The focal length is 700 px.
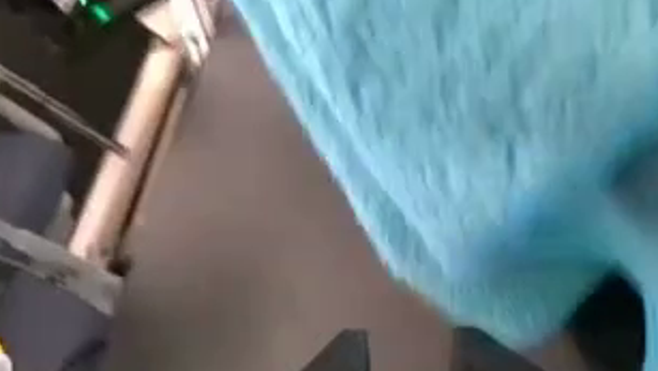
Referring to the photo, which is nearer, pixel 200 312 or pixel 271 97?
pixel 200 312

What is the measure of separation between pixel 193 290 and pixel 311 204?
8.7cm

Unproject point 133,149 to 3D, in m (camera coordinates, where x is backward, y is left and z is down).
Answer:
(-2.676, 0.746, -0.135)

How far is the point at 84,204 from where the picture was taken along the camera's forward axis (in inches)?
97.91

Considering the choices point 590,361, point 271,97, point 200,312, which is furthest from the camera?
point 271,97

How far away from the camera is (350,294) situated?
0.981 ft

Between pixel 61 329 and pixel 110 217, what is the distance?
129.3 centimetres

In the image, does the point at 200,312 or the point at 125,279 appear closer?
the point at 200,312

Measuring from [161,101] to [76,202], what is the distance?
0.532 m

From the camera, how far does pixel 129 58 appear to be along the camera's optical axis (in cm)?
284.5

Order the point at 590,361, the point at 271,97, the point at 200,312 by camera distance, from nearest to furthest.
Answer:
the point at 590,361
the point at 200,312
the point at 271,97

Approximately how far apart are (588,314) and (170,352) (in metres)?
0.227

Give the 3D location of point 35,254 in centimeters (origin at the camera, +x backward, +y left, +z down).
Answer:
(-135.7, 57.7, 13.6)

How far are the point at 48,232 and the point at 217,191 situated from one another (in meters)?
1.346

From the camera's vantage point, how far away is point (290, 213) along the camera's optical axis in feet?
1.171

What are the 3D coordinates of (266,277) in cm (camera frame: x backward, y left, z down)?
(-34.3, 3.1, 4.6)

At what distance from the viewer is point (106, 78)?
2.746 m

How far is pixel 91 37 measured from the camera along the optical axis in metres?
0.719

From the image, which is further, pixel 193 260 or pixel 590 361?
pixel 193 260

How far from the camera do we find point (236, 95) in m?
0.460

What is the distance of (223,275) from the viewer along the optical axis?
0.368 metres

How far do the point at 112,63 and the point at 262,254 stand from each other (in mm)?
2608

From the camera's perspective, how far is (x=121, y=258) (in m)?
0.461
